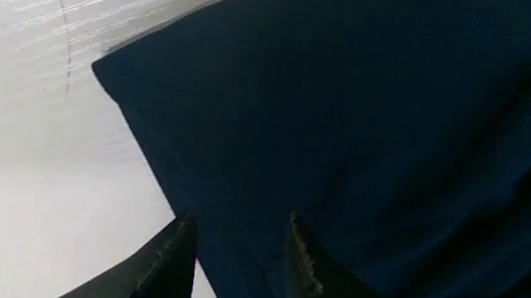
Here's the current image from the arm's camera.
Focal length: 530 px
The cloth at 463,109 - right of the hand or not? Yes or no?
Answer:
yes
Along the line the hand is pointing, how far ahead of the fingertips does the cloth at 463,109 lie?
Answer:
3.2 cm
